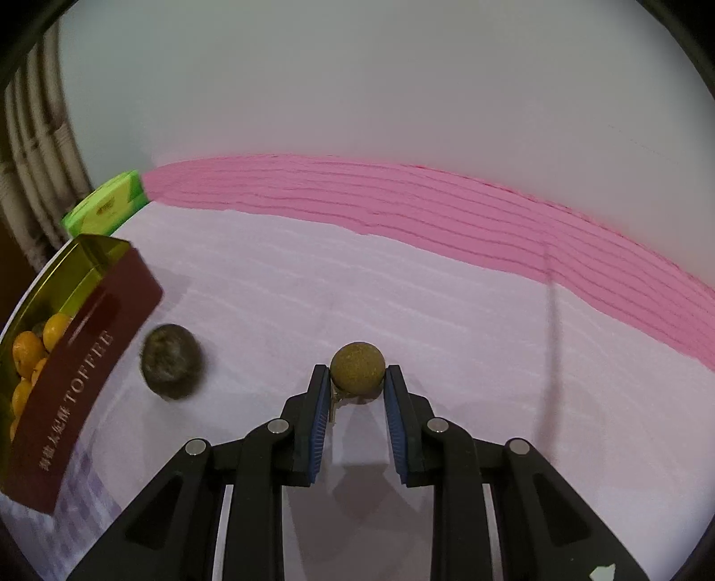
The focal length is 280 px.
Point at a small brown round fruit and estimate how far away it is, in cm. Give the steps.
Pixel: (357, 367)
Opposite edges: (329, 366), (385, 372)
Span in the image = sqrt((385 - 329)^2 + (372 - 366)^2) = 56 px
True span ≈ 2.4 cm
Distance = focal length * true span / span in the image = 280 * 2.4 / 56 = 12.0 cm
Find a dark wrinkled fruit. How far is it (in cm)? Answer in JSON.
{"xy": [171, 361], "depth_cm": 12.3}
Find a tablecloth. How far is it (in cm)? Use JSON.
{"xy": [402, 291], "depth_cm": 17.2}
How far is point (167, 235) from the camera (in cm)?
24.1
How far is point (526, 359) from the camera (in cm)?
13.2
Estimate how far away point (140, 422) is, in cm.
11.5
